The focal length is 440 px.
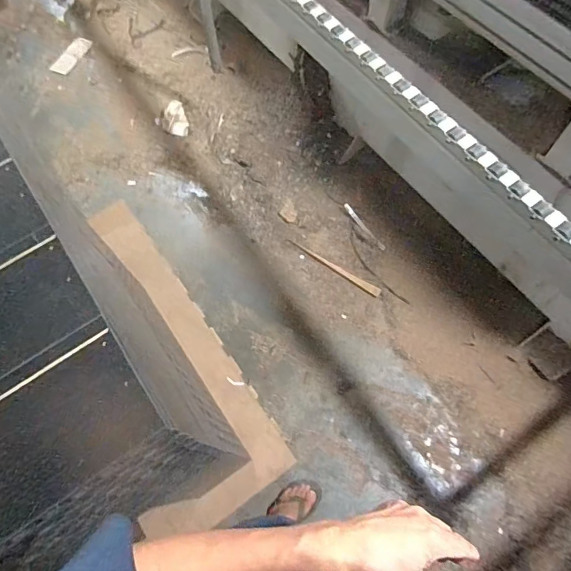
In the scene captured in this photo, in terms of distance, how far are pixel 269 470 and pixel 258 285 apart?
0.704 metres

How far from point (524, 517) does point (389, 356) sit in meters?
0.642

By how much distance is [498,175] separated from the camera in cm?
74.1

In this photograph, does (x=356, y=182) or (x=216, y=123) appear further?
(x=216, y=123)

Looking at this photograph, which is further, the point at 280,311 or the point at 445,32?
the point at 280,311

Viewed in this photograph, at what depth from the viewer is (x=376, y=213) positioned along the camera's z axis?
70.75 inches

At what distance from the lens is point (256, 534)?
1.388 ft

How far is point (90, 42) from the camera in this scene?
2.345 metres

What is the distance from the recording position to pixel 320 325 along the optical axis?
5.376 ft

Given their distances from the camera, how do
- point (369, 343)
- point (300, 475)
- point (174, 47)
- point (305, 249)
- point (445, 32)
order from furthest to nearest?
point (174, 47) → point (305, 249) → point (369, 343) → point (300, 475) → point (445, 32)

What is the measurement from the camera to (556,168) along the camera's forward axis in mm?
1095

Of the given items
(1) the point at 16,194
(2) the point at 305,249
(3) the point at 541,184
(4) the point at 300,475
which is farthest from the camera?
(2) the point at 305,249

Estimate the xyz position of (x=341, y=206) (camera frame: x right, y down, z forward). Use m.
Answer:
(0.230, -0.328, 1.823)

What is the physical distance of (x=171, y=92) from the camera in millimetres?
2152

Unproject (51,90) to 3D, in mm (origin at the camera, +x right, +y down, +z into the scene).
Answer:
(-1157, -962, 2173)

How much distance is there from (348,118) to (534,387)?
4.027 ft

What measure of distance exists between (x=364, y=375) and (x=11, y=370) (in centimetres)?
119.7

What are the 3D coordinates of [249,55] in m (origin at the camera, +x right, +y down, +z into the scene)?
(-0.163, -1.053, 2.017)

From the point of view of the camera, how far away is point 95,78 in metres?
2.235

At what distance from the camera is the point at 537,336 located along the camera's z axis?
1.540 m

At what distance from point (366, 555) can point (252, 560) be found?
10.4 centimetres

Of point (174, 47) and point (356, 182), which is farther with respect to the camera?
point (174, 47)

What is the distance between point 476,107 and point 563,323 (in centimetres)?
76.1
